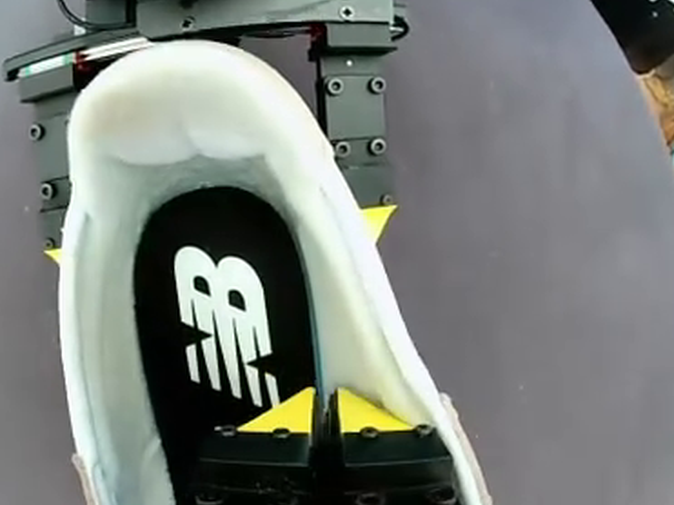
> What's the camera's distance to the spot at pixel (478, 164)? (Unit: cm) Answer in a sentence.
The spot at pixel (478, 164) has a depth from the camera of 20.2 centimeters.
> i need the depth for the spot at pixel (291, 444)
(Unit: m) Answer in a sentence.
The camera sees the spot at pixel (291, 444) at a depth of 0.081 meters.
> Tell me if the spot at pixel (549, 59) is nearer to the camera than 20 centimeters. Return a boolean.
false
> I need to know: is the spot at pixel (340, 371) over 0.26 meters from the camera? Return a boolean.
false
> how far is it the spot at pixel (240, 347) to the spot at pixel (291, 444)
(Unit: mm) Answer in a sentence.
The direct distance between the spot at pixel (240, 347) and the spot at pixel (291, 444) works out to 49 millimeters.
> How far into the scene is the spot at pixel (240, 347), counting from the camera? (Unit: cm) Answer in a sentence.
In camera coordinates, the spot at pixel (240, 347) has a depth of 12.3 centimeters.
